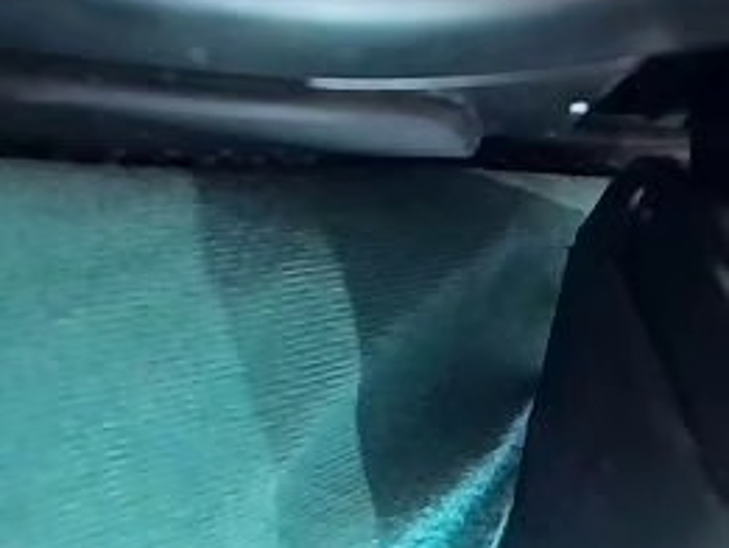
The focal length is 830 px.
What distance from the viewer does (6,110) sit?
0.211 feet

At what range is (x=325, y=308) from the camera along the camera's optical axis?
7.2 centimetres

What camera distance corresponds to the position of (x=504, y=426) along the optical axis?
7.7 centimetres

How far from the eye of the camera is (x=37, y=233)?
6.8 centimetres

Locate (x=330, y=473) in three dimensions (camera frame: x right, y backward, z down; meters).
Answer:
(-0.003, -0.071, 0.018)

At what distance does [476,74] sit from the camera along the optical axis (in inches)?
2.41

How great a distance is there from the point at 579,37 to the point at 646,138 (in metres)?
0.020

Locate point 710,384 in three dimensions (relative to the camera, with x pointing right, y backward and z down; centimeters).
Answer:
(2.3, -5.4, 0.7)

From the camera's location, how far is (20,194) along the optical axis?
69mm

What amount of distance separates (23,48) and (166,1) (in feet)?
0.041

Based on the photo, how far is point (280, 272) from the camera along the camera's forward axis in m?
0.071

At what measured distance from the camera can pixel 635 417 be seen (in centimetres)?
6.1

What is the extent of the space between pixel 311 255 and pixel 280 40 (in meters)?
0.019

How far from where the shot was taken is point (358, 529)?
0.239ft

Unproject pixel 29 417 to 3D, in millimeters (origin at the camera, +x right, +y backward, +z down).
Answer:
(-27, -66, 12)
